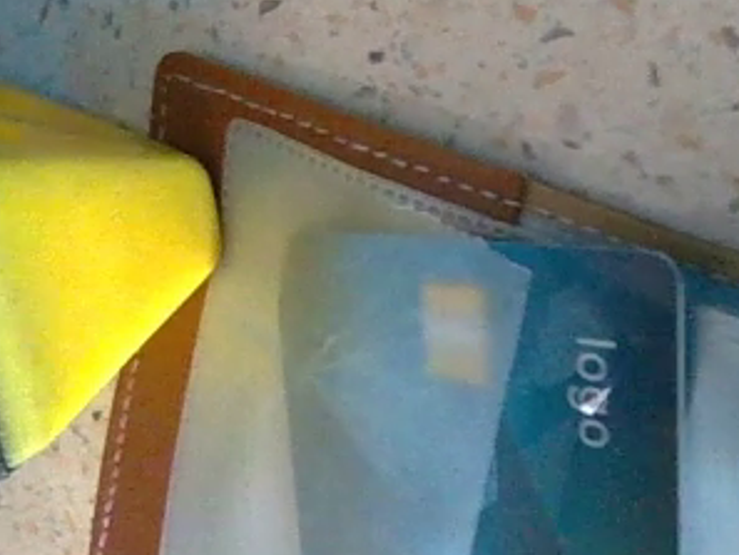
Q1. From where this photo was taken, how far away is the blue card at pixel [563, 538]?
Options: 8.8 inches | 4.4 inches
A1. 4.4 inches

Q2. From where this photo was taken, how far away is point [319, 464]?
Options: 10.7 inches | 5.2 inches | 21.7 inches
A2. 5.2 inches

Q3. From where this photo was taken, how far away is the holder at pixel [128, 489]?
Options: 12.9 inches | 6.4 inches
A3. 6.4 inches

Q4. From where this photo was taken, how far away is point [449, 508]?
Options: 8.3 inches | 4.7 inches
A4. 4.7 inches

